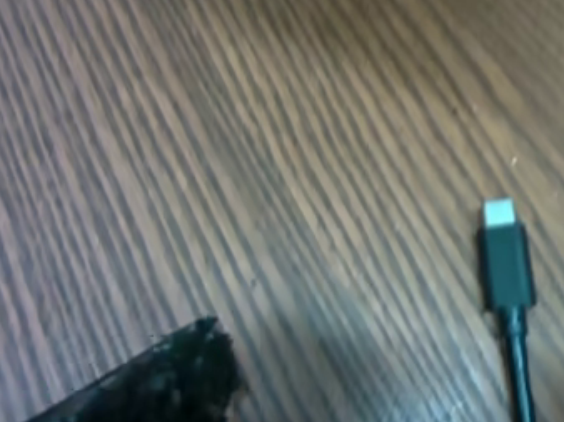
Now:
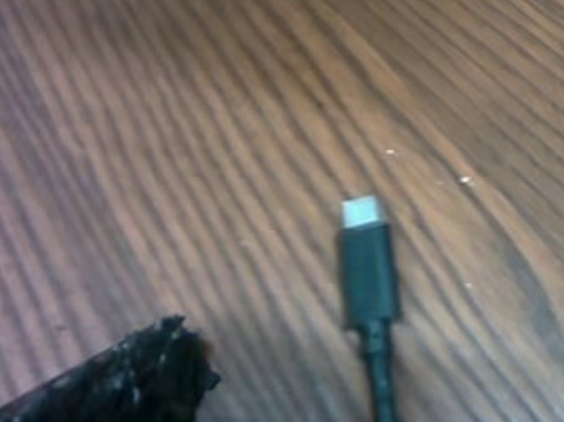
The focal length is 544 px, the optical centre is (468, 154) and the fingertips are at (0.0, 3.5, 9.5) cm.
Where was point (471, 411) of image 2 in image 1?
out of view
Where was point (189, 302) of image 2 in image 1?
[355, 273]
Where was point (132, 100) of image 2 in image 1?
[296, 87]
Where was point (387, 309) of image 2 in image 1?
[526, 298]
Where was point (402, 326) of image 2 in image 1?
[531, 313]
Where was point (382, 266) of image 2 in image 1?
[521, 261]
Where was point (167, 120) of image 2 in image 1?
[326, 109]
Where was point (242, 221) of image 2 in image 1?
[394, 207]
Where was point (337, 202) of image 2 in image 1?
[475, 201]
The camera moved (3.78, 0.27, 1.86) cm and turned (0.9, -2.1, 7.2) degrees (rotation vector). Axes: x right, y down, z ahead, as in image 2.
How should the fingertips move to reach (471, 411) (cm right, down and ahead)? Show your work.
Match in image 1: out of view, so can't triangulate
Depth by eye ≈ 10.6 cm
Right of the camera = (x − centre x) × depth ÷ focal length = (471 − 468) × 10.6 ÷ 544 = 0.1 cm
Down from the camera = (y − centre y) × depth ÷ focal length = (411 − 154) × 10.6 ÷ 544 = 5.0 cm
Offset = (right, down, depth) − fingertips = (0.1, 5.0, 10.6) − (0.0, 3.5, 9.5) = (0.1, 1.5, 1.1) cm
Is that point where the fingertips would close? no
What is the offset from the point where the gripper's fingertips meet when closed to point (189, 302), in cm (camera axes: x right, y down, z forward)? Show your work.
Match in image 1: (355, 273)
Lens distortion: small
With the camera's turn undone = (355, 273) rotated by (-0.9, 2.1, -7.2) degrees = (391, 293)
Disparity in x = 391 − 189 = 202 px
Pixels from centre = 391 − 468 = -77 px
Depth = (focal length × move right − pixels from centre × move ahead) ÷ disparity = (544 × 3.78 − (-77) × 1.86) ÷ 202 = (2056.32 − (-143.22)) ÷ 202 = 2199.54 ÷ 202 = 10.9 cm
Right of the camera = (x − centre x) × depth ÷ focal length = (189 − 468) × 10.9 ÷ 544 = -5.6 cm
Down from the camera = (y − centre y) × depth ÷ focal length = (302 − 154) × 10.9 ÷ 544 = 3.0 cm
Offset = (right, down, depth) − fingertips = (-5.6, 3.0, 10.9) − (0.0, 3.5, 9.5) = (-5.6, -0.5, 1.4) cm
Is that point where the fingertips would close? no
